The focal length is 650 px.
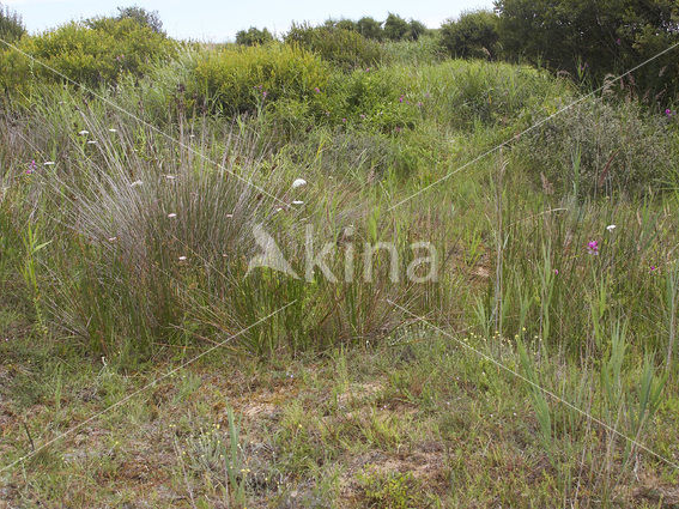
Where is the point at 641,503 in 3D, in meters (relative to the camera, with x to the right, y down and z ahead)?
(0.95, 0.79, 2.04)

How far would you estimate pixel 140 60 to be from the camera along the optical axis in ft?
31.4

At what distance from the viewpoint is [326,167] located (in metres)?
5.73

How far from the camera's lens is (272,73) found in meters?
7.56

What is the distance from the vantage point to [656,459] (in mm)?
2206

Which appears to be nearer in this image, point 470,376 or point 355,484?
point 355,484

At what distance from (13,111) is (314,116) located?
3.49 metres

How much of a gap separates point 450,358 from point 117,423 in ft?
4.75

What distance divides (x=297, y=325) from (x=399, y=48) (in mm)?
12555

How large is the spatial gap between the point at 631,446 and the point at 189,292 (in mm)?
2160

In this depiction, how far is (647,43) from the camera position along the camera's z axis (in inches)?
265

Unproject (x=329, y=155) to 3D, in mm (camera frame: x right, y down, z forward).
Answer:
(-93, -965, 6290)

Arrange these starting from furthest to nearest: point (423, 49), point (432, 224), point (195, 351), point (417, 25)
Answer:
point (417, 25)
point (423, 49)
point (432, 224)
point (195, 351)

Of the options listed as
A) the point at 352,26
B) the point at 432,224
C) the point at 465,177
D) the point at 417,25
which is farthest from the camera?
the point at 417,25

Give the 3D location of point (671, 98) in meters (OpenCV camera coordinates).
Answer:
(3.68, -1.73, 7.17)

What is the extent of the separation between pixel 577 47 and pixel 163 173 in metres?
5.86

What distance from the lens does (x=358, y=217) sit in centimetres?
431

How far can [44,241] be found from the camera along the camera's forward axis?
4.13 m

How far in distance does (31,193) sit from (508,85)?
5.97m

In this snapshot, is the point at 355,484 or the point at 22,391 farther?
the point at 22,391

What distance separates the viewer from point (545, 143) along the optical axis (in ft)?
20.7

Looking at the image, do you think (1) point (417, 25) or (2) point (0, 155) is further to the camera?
(1) point (417, 25)

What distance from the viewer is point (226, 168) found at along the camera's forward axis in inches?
163
